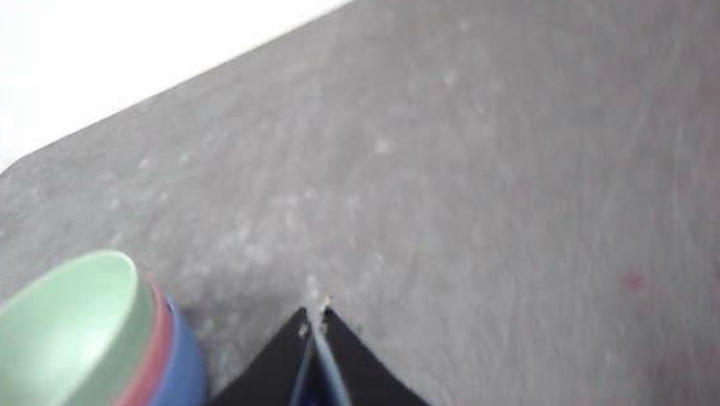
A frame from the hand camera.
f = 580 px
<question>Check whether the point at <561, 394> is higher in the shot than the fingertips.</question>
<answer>no</answer>
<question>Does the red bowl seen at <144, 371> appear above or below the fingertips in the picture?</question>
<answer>below</answer>
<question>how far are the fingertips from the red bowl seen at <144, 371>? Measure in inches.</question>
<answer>8.4 inches</answer>
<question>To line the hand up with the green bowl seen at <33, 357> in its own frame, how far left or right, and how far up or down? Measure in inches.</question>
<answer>left 7.7 inches; down 6.8 inches</answer>
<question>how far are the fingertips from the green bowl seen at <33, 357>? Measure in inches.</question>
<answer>13.7 inches</answer>
